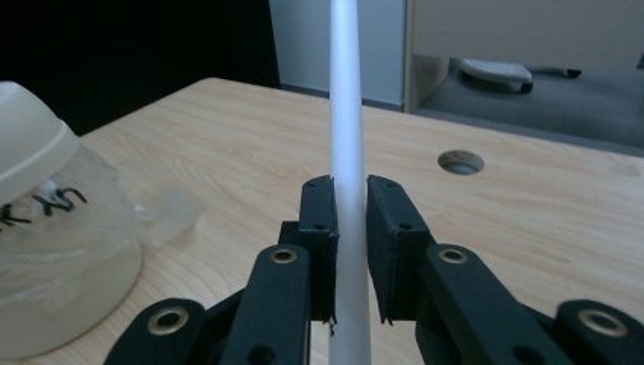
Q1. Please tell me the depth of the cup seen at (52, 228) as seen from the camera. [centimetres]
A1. 20.9 cm

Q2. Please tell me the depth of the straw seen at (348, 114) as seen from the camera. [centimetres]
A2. 10.3 cm

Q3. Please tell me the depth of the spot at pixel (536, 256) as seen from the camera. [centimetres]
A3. 26.0 cm

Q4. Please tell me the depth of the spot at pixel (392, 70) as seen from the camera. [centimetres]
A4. 152.0 cm

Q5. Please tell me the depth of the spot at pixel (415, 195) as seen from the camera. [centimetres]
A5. 33.2 cm

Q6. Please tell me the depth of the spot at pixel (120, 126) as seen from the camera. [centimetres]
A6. 55.1 cm

